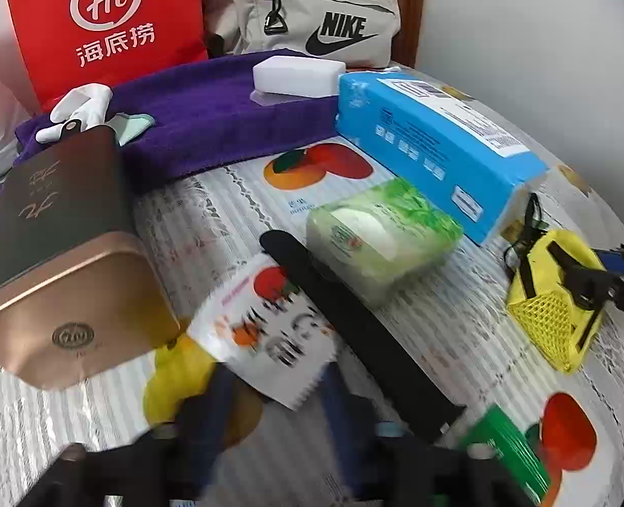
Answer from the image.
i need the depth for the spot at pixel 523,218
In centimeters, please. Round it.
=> about 22 centimeters
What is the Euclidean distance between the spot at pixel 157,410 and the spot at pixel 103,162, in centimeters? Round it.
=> about 11 centimeters
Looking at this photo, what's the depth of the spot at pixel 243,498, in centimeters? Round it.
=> about 8 centimeters
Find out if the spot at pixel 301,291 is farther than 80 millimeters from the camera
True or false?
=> true
